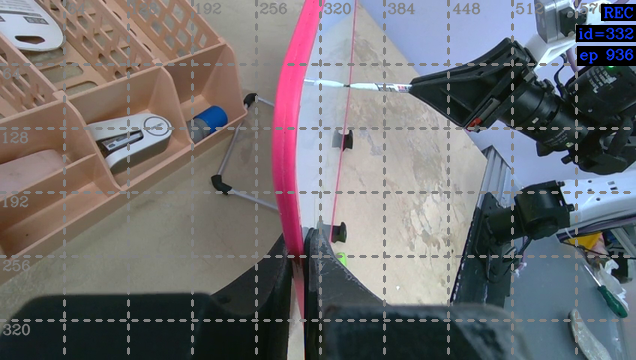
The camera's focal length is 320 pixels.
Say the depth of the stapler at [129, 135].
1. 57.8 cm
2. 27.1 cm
2
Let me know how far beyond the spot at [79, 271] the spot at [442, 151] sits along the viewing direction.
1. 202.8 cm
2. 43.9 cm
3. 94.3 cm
2
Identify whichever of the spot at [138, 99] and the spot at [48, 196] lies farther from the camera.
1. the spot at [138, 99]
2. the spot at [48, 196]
1
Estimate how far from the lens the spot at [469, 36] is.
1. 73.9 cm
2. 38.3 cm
1
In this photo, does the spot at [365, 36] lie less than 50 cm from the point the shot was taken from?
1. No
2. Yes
1
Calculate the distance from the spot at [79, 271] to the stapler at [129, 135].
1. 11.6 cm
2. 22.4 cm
1
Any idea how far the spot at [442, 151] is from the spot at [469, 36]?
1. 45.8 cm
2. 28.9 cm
2
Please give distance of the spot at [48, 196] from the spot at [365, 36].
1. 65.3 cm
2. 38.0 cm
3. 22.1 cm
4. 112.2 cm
1
